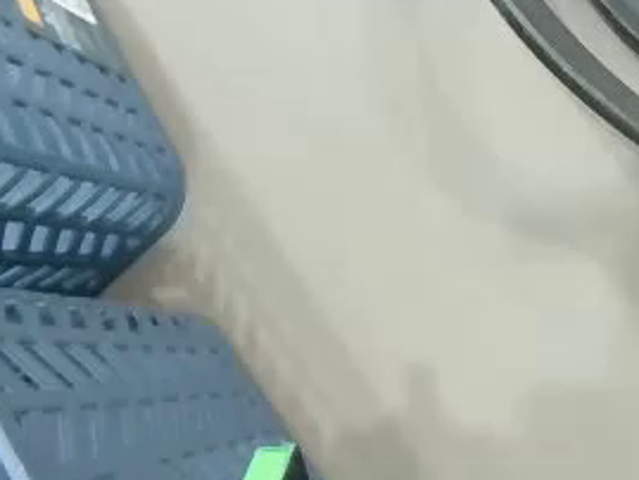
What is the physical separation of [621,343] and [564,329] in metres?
0.017

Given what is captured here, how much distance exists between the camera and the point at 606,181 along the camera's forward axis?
23.4cm

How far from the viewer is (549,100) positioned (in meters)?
0.242

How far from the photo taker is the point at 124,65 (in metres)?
0.296

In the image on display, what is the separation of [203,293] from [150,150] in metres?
0.049

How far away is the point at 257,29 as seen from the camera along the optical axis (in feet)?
0.922

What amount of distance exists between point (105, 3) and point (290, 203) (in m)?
0.110

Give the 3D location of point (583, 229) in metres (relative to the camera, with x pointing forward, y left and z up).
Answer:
(0.236, -0.074, 0.003)

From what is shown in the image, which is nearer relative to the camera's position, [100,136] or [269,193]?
[100,136]

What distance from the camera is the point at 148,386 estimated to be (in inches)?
8.47

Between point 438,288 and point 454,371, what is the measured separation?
0.025 m

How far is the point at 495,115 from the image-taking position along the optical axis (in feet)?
0.814

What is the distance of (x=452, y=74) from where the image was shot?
25.4 centimetres

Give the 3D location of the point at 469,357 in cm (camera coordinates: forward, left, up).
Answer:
(24.8, -4.3, -3.5)

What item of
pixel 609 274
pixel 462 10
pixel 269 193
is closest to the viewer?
pixel 609 274

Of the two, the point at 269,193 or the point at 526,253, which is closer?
the point at 526,253

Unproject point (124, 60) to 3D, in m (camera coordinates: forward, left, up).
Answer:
(0.301, 0.071, 0.063)

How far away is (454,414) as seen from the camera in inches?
9.79

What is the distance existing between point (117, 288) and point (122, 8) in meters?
0.101

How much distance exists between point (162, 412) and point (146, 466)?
0.083ft

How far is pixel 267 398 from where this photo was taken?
0.272 metres

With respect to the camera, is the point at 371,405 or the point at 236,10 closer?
the point at 371,405

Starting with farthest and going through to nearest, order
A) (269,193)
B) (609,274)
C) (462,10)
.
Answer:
(269,193)
(462,10)
(609,274)
